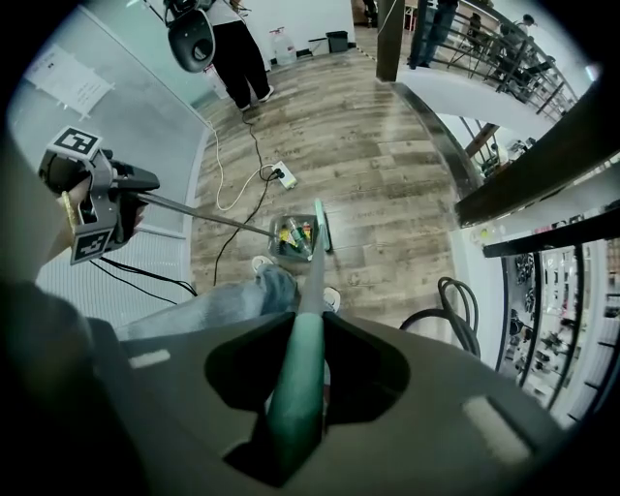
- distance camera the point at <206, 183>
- I'd say 110.4cm.
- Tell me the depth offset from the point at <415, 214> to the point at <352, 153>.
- The point at <352, 153> is farther by 13.5cm.
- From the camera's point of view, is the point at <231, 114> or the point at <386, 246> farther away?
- The point at <231, 114>.
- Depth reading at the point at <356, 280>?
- Estimated at 72.0cm.
